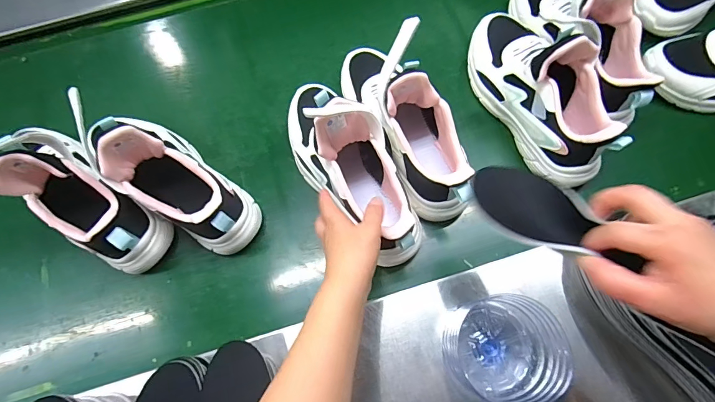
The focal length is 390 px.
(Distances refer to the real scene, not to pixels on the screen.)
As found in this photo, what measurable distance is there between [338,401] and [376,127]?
0.274 m

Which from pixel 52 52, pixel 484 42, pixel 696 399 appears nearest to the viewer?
pixel 696 399

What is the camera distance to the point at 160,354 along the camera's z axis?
1.604 ft

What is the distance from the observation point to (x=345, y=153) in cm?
54.6

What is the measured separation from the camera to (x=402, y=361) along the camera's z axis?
17.48 inches

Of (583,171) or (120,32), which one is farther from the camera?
(120,32)

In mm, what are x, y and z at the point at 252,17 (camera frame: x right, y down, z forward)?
(-177, -310, 656)

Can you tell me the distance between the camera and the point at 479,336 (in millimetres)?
443

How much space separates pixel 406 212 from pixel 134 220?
0.327 metres

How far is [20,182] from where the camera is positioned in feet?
1.455

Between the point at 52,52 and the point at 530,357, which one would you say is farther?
the point at 52,52

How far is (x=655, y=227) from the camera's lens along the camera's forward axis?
0.839 feet

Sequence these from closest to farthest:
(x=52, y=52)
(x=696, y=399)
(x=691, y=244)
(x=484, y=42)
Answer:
1. (x=691, y=244)
2. (x=696, y=399)
3. (x=484, y=42)
4. (x=52, y=52)

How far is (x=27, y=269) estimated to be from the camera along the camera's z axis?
533 millimetres

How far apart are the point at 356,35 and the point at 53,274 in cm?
55.9

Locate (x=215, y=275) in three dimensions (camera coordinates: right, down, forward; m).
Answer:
(-0.187, 0.098, 0.518)

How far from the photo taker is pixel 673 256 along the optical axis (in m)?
0.246

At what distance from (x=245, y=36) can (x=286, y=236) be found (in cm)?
34.9

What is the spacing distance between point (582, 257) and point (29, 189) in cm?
57.4

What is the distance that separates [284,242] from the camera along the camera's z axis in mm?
528

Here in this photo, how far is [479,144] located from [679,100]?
11.45 inches

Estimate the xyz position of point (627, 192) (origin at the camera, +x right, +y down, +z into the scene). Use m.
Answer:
(0.197, -0.006, 0.281)

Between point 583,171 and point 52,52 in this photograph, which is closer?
point 583,171
